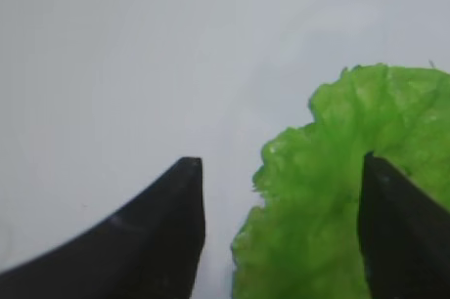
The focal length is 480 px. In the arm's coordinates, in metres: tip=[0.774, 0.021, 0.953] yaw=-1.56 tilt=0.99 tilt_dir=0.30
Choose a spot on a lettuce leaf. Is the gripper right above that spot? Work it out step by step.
Lettuce leaf: pixel (300, 292)
Where the gripper would land: (290, 201)
Error right in the picture ≈ -0.003 m
Error up in the picture ≈ -0.020 m
Picture right, in the arm's axes = (cos(yaw), sin(yaw)) = (cos(-1.56), sin(-1.56)) = (0.011, -1.000)
Picture up, in the arm's axes = (-sin(yaw), cos(yaw)) = (1.000, 0.011)
Move = error right × picture right + error up × picture up = -0.003 × (0.011, -1.000) + (-0.020) × (1.000, 0.011) = (-0.020, 0.003) m
New position = tip + move = (0.774, 0.021) + (-0.020, 0.003) = (0.754, 0.024) m
Distance to move = √((-0.020)² + 0.003²) = 0.02022 m
Lined up (within 0.02 m)? 0.02022 ≥ 0.02, so no
